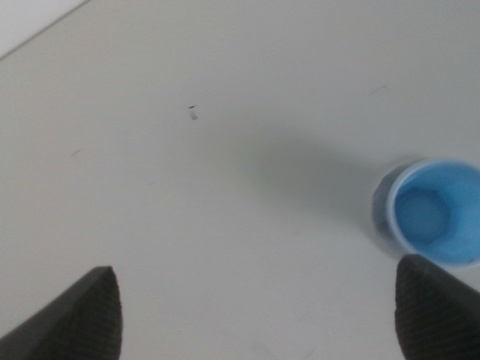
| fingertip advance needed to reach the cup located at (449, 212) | 22 centimeters |
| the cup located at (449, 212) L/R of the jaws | right |
